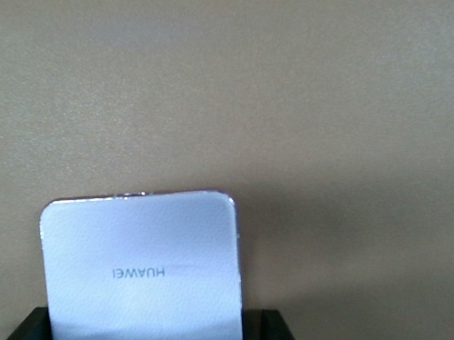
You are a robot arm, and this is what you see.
For the TCP to aim directly at the phone at (144, 299), the required in-plane correction is 0.5 centimetres to the left and 2.1 centimetres up.
